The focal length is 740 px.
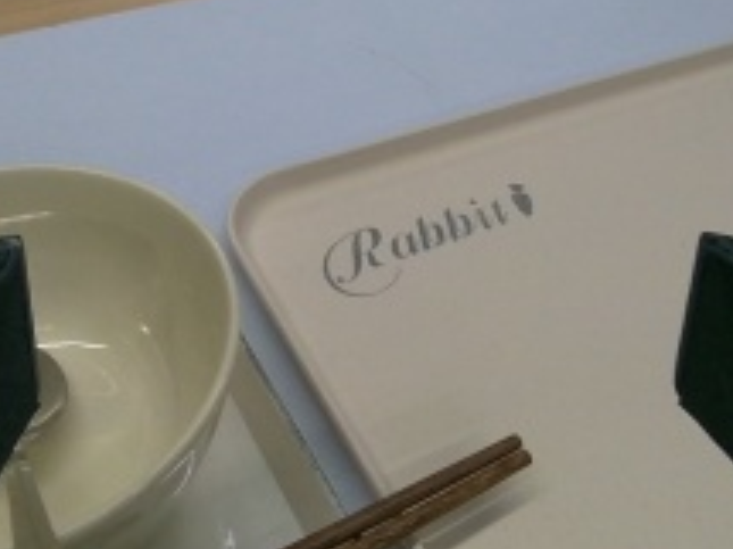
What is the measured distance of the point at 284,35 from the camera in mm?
399

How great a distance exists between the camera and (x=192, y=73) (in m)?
0.36

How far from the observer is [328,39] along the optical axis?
1.310 ft

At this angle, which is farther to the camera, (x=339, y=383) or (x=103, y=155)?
(x=103, y=155)

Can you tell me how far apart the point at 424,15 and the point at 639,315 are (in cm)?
23.0

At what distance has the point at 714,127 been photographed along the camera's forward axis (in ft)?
1.22

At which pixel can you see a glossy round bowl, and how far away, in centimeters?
(117, 277), 21.8 centimeters

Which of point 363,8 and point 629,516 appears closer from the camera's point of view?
point 629,516

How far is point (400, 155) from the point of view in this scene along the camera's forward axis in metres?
0.33

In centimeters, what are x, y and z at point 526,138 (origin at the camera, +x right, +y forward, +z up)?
(7.3, 35.0, 6.4)

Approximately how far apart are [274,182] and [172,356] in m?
0.11

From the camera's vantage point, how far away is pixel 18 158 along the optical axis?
307 mm

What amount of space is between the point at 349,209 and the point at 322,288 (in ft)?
0.15

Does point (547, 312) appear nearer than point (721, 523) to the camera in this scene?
No

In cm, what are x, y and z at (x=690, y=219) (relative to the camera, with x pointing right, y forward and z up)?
(13.3, 32.3, 2.3)

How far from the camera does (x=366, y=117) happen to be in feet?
1.16

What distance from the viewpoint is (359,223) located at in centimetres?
29.9

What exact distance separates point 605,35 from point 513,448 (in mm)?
297
